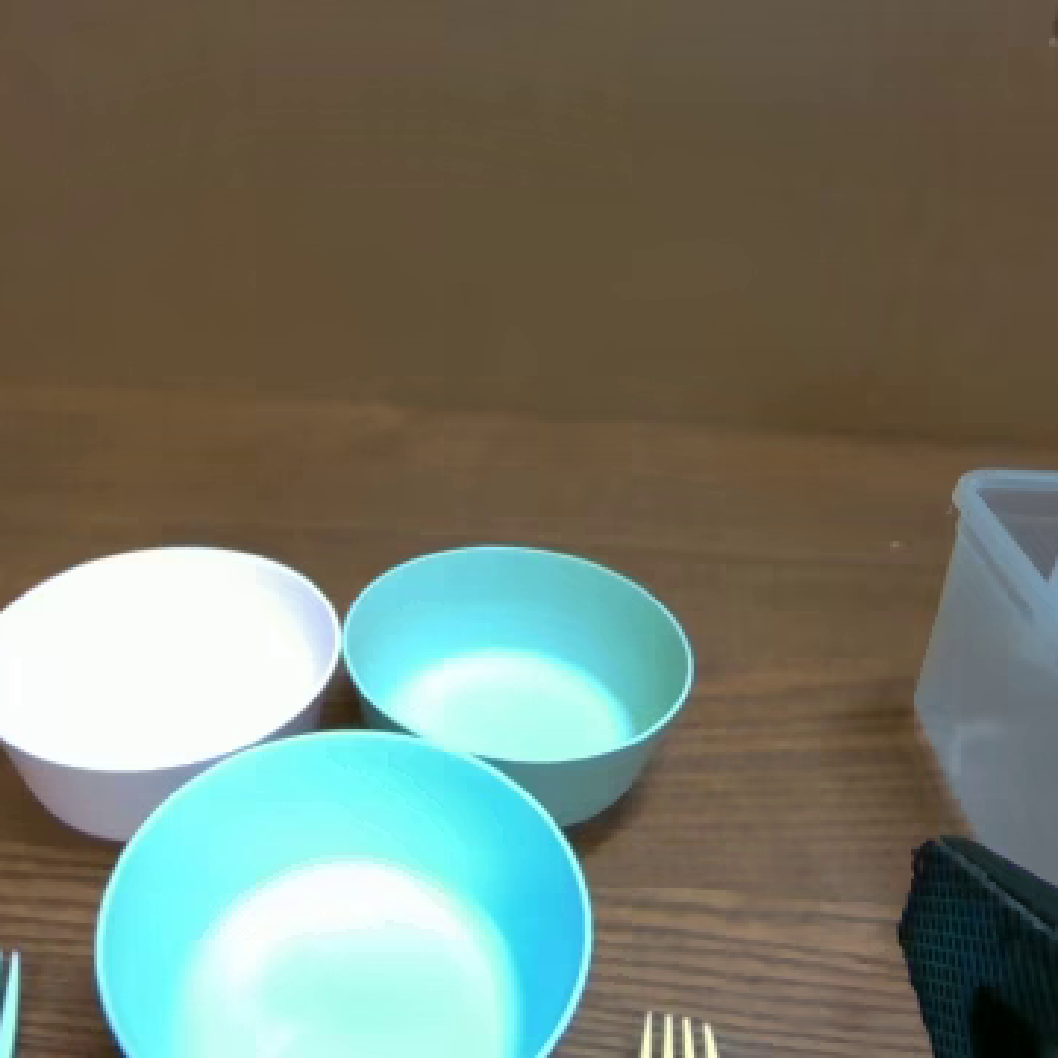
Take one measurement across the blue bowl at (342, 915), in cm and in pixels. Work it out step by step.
Real span ~ 11.9 cm
Edges: (107, 894), (586, 894)
Span in pixels = 586 - 107 = 479 px
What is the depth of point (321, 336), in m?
0.604
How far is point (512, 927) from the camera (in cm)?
26.4
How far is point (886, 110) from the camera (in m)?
0.516
